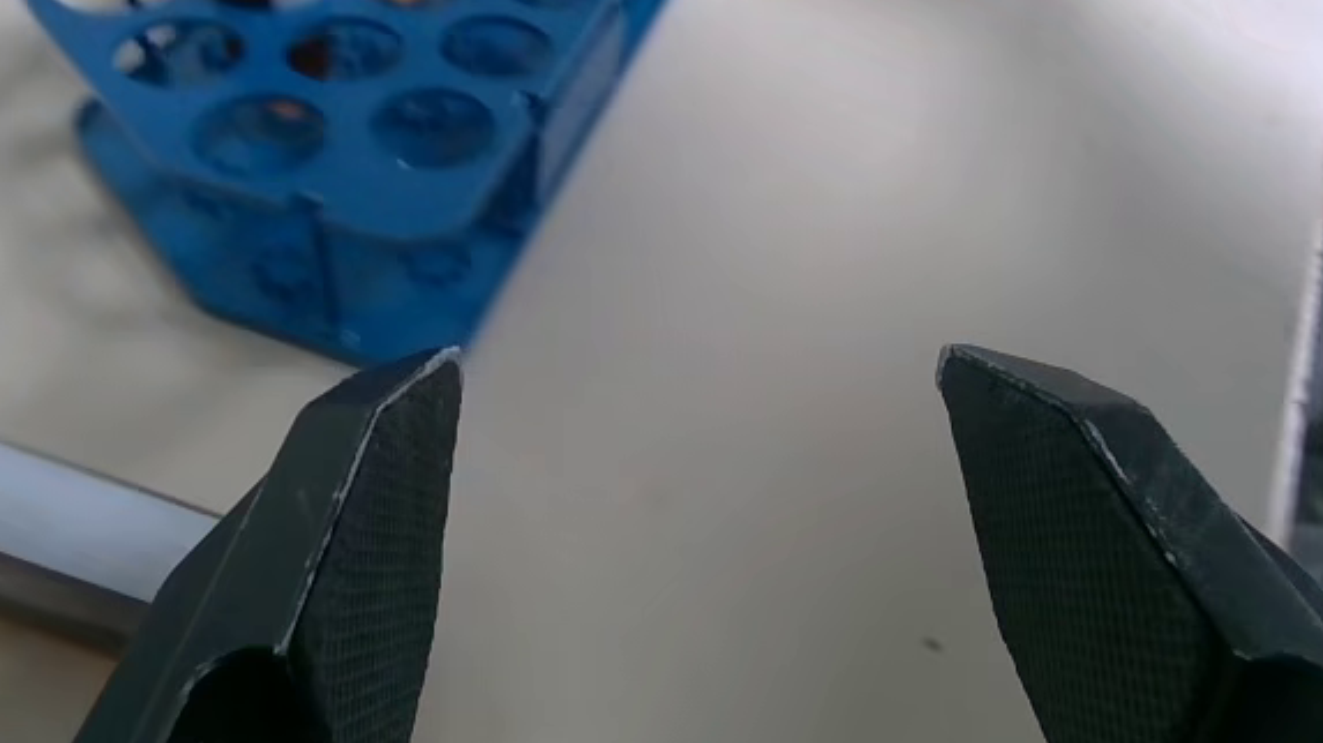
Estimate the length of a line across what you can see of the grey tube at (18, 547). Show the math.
Actual size ≈ 2.5 cm
Edges: (0, 601), (51, 457)
Size in the image = √((51 − 0)² + (601 − 457)²) = 153 px
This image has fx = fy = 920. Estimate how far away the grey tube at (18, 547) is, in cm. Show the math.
Depth = focal length × actual size / size in the image = 920 × 2.5 / 153 = 15.0 cm
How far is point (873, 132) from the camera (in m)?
0.302
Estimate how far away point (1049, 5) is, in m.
0.379
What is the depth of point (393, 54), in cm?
22.6
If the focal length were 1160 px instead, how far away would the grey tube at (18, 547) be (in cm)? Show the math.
Depth = focal length × actual size / size in the image = 1160 × 2.5 / 153 = 19.0 cm
